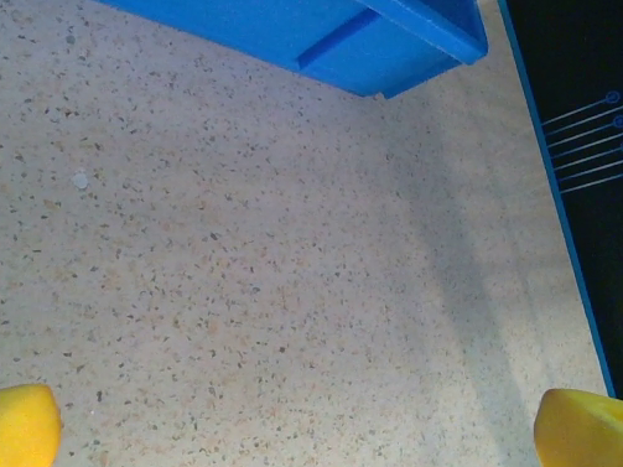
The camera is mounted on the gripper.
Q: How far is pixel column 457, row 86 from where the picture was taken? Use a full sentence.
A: The depth of pixel column 457, row 86 is 0.542 meters.
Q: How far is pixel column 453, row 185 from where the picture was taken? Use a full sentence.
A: The depth of pixel column 453, row 185 is 0.473 meters.
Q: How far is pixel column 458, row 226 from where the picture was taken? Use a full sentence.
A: The depth of pixel column 458, row 226 is 0.459 meters.
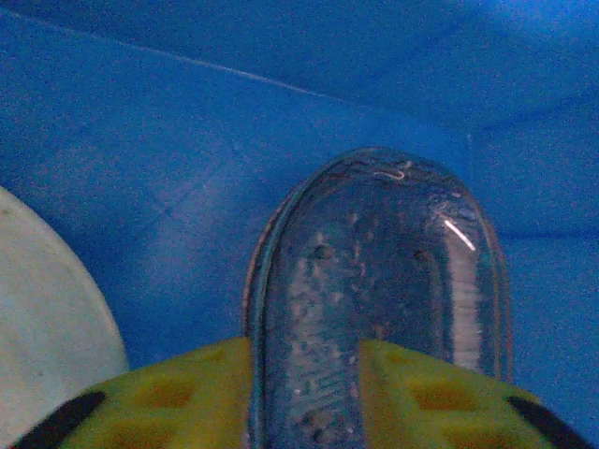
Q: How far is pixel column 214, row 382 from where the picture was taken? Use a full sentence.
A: The depth of pixel column 214, row 382 is 0.067 meters.
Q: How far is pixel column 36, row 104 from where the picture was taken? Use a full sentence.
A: The depth of pixel column 36, row 104 is 0.108 meters.
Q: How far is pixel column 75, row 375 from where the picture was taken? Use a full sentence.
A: The depth of pixel column 75, row 375 is 0.089 meters.
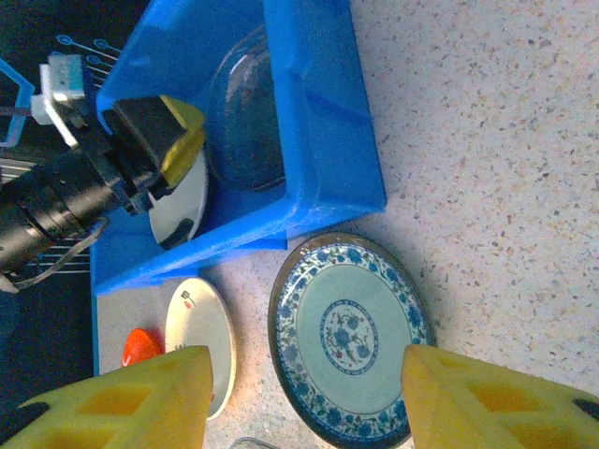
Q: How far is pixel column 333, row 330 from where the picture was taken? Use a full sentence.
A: The depth of pixel column 333, row 330 is 0.277 meters.
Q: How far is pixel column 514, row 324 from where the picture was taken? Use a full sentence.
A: The depth of pixel column 514, row 324 is 0.192 meters.
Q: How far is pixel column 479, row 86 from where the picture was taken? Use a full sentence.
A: The depth of pixel column 479, row 86 is 0.211 meters.
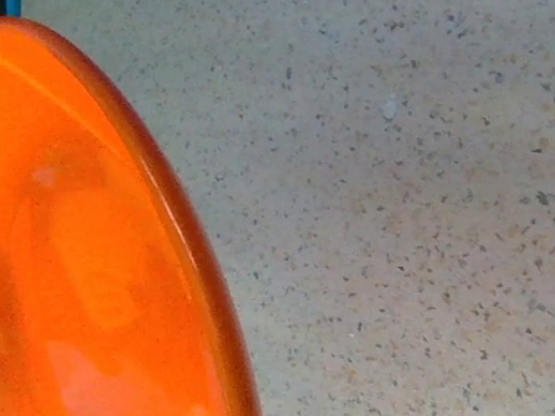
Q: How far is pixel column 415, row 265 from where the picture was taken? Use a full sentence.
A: The depth of pixel column 415, row 265 is 0.232 meters.
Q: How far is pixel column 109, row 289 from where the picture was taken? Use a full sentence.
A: The depth of pixel column 109, row 289 is 0.142 meters.
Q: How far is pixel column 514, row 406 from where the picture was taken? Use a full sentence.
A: The depth of pixel column 514, row 406 is 0.202 meters.
